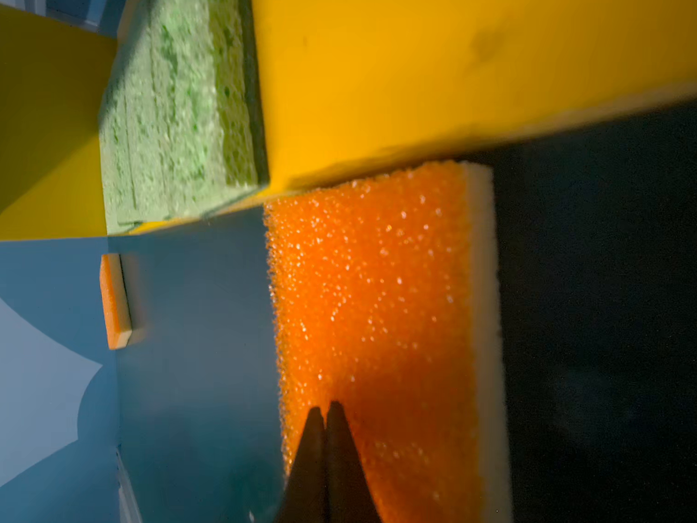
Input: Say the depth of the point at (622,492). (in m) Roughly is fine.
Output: 0.07
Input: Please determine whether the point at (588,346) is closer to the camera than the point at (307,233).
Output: yes
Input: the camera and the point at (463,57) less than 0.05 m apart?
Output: no
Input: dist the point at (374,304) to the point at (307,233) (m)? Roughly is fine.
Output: 0.03
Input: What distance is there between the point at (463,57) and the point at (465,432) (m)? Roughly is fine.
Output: 0.08
